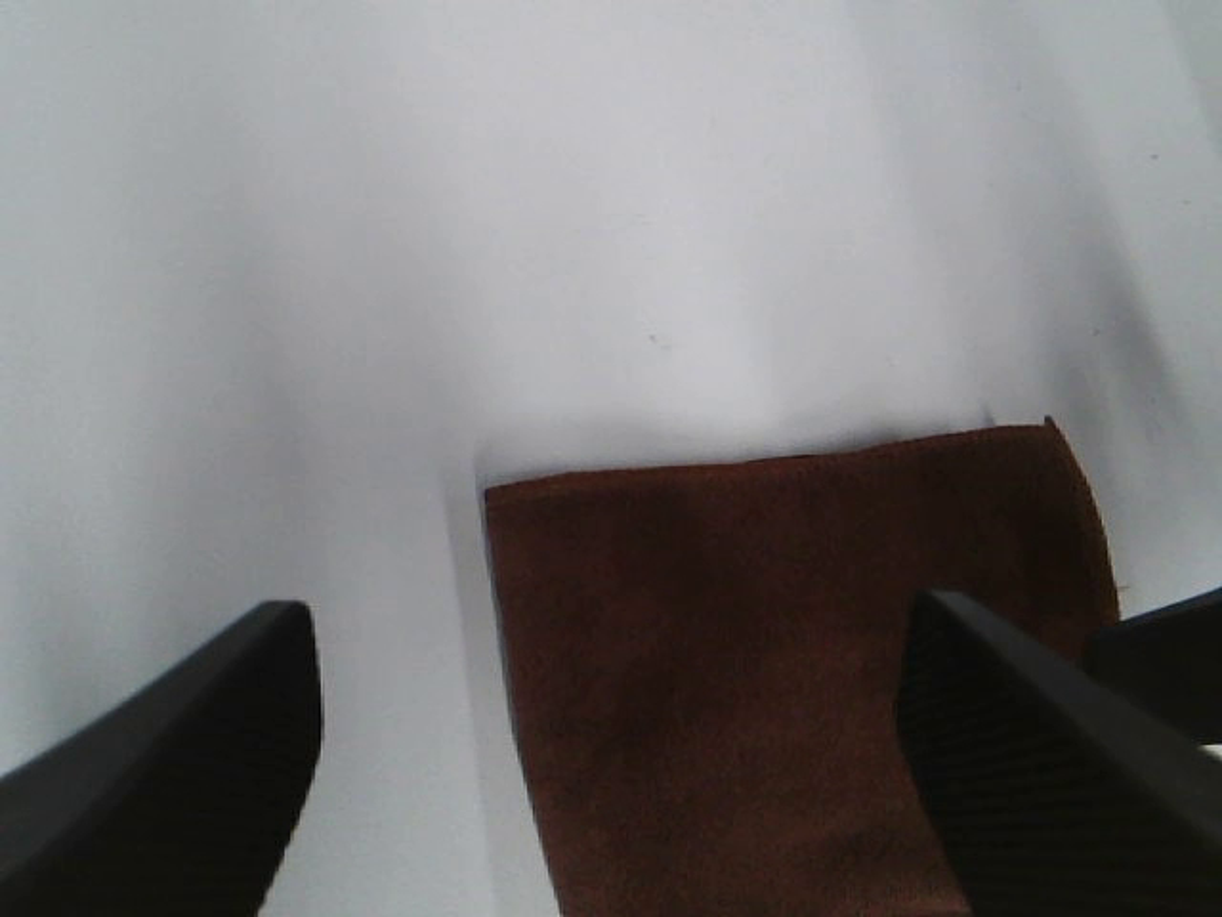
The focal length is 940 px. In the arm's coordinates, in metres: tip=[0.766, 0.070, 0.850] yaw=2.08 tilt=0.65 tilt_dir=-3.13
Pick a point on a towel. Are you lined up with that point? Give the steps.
Towel: pixel (783, 652)
Going straight down, the gripper lands at: (429, 636)
Offset right in the picture ≈ 0.092 m
Offset up in the picture ≈ -0.005 m
Picture right, in the arm's axes = (cos(yaw), sin(yaw)) = (cos(2.08), sin(2.08)) = (-0.487, 0.873)
Picture up, in the arm's axes = (-sin(yaw), cos(yaw)) = (-0.873, -0.487)
Move = offset right × picture right + offset up × picture up = 0.092 × (-0.487, 0.873) + (-0.005) × (-0.873, -0.487) = (-0.040, 0.083) m
New position = tip + move = (0.766, 0.070) + (-0.040, 0.083) = (0.726, 0.153) m
Length of the move = √((-0.040)² + 0.083²) = 0.092 m
Lined up (within 0.02 m)? 0.092 ≥ 0.02, so no
